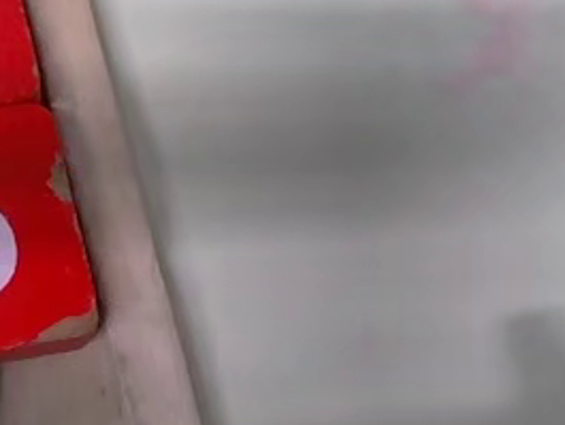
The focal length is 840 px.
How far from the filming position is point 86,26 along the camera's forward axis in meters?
0.134

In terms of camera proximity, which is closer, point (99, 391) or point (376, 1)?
point (99, 391)

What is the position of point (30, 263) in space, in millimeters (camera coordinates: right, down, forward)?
(-33, 7, 108)

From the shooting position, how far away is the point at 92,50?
133 mm

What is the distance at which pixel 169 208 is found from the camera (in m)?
0.132

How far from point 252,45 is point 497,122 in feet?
0.152

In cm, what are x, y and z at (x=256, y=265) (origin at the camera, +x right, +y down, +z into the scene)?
(-0.4, 0.9, 13.3)

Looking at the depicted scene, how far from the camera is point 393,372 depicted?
134mm

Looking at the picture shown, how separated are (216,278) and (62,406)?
31mm

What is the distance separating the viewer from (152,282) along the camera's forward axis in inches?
4.83

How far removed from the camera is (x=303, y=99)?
0.148 metres

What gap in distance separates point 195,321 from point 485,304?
1.96 inches

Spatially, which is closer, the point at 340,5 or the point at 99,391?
the point at 99,391

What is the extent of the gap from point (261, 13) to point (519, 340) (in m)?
0.071

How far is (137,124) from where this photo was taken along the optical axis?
0.136 metres

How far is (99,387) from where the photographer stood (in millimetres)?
116

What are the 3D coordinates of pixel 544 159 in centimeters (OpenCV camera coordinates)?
(4.7, -0.9, 15.7)

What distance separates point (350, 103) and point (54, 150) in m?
0.056

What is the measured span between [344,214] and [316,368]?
0.088 feet

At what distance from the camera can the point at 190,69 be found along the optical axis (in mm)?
143
